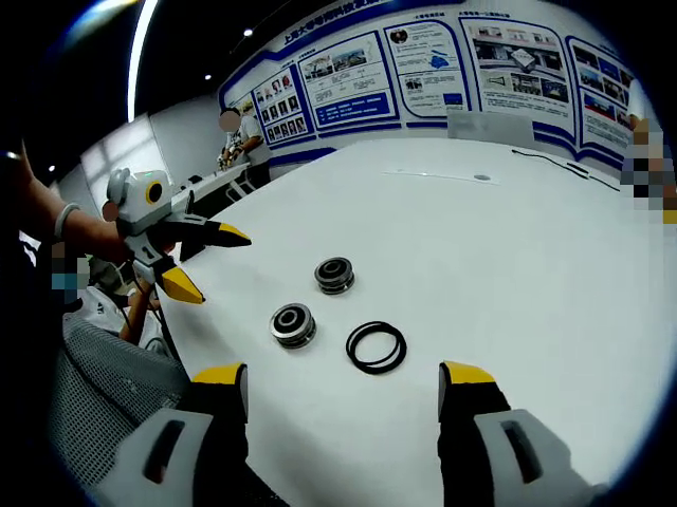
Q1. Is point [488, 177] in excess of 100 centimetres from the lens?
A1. no

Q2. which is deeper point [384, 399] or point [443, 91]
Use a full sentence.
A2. Of point [384, 399] and point [443, 91], the more remote from the camera is point [443, 91].

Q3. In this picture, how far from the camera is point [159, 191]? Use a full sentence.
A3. Along the camera's viewing axis, point [159, 191] is 19.0 centimetres out.

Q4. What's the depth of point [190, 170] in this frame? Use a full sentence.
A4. The estimated depth of point [190, 170] from the camera is 321.8 centimetres.

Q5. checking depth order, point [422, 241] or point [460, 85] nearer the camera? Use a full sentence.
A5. Comparing how far point [422, 241] and point [460, 85] are from the camera, the nearer is point [422, 241].

